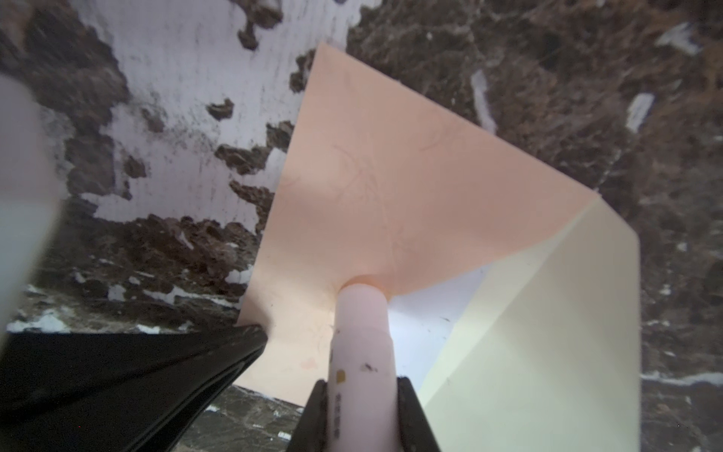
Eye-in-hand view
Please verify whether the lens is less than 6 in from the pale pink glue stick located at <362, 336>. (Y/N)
Y
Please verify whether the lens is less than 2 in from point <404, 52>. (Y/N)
N
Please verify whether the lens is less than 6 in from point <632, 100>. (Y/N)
Y
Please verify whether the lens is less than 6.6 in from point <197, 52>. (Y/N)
Y
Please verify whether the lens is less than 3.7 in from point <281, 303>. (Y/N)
N
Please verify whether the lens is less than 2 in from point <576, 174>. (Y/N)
N
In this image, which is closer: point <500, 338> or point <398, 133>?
That would be point <398, 133>.
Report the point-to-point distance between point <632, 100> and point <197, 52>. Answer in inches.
They're about 5.7 in apart.
